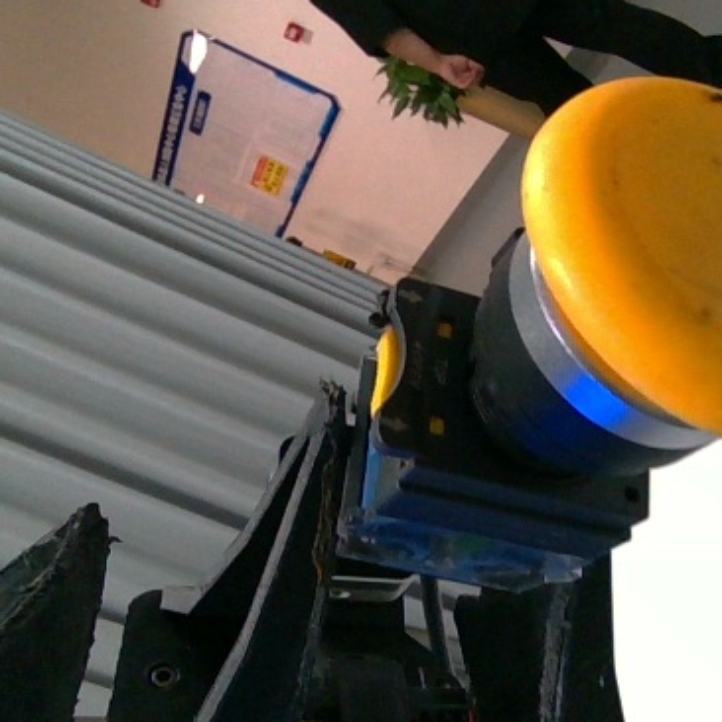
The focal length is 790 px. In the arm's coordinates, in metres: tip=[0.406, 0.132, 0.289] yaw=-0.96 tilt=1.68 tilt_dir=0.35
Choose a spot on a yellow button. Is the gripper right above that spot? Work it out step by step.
Yellow button: pixel (711, 267)
Where the gripper would land: (418, 530)
Gap right in the image ≈ 0.042 m
Gap up in the image ≈ -0.031 m (measured parallel to the ground, though from here the point appears above the landing spot)
Image right, in the arm's axes = (cos(yaw), sin(yaw)) = (cos(-0.96), sin(-0.96)) = (0.574, -0.819)
Image up, in the arm's axes = (-sin(yaw), cos(yaw)) = (0.819, 0.574)
Move = gap right × image right + gap up × image up = 0.042 × (0.574, -0.819) + (-0.031) × (0.819, 0.574) = (-0.001, -0.052) m
Target = tip + move = (0.406, 0.132) + (-0.001, -0.052) = (0.405, 0.080) m
Length of the move = √((-0.001)² + (-0.052)²) = 0.052 m
Lined up (within 0.02 m)? 0.052 ≥ 0.02, so no
